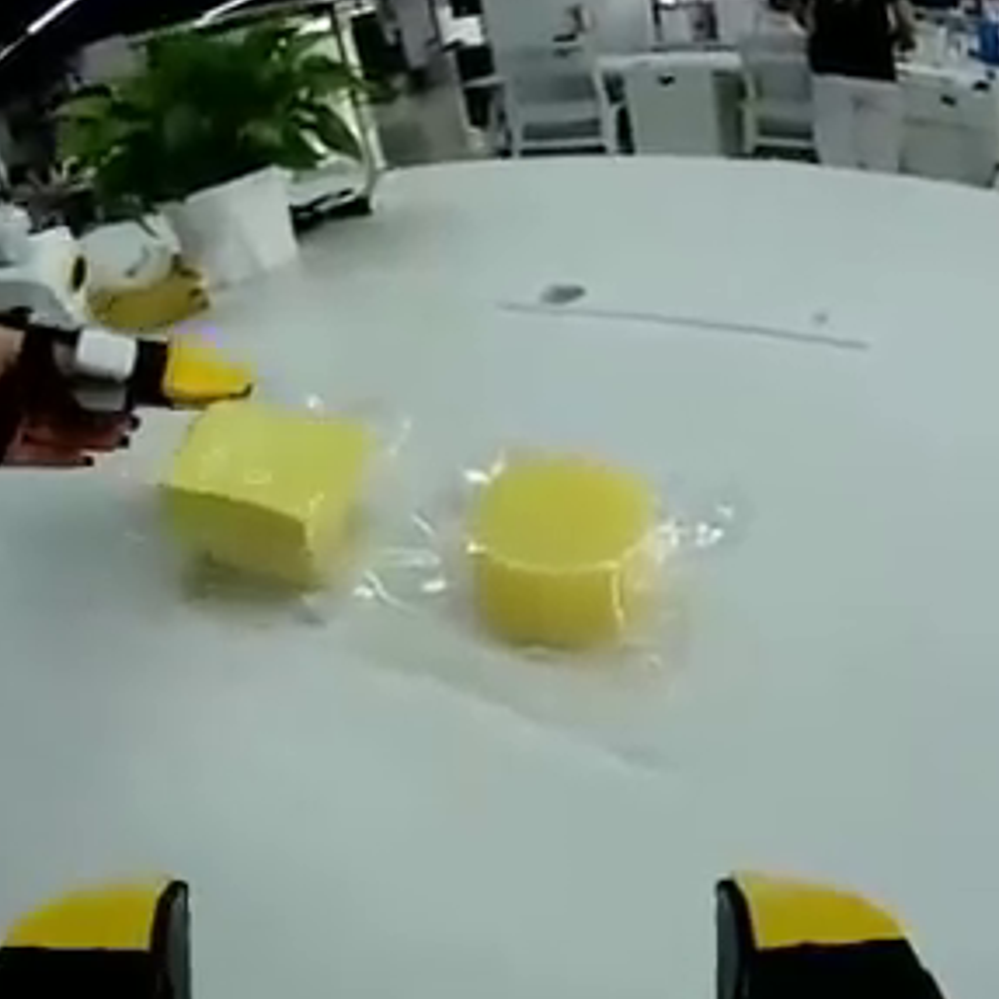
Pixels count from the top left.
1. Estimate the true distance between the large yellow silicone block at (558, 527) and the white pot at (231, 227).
66.7 cm
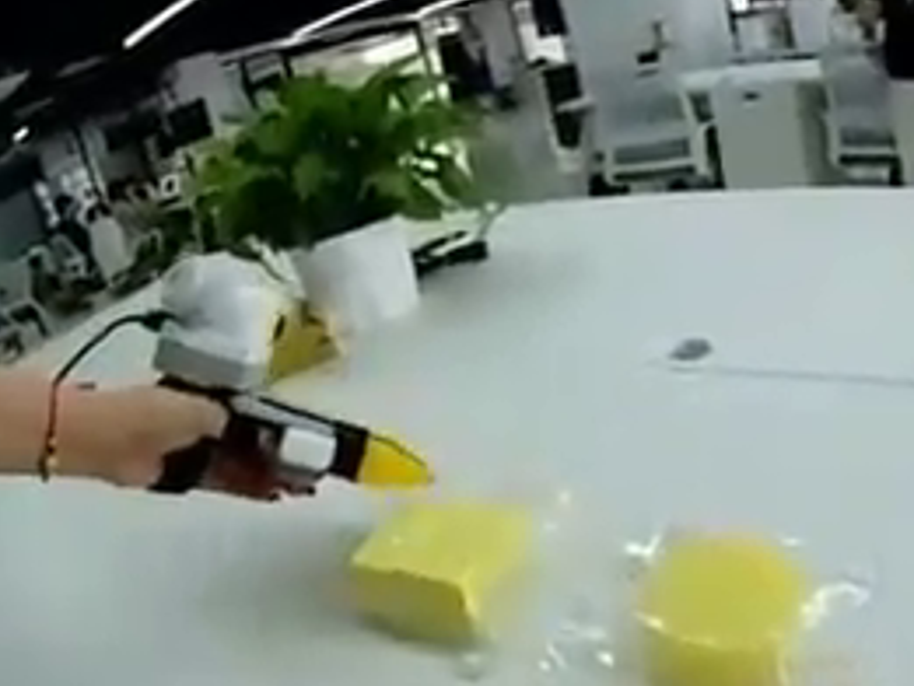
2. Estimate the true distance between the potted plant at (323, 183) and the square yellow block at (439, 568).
53.9 cm
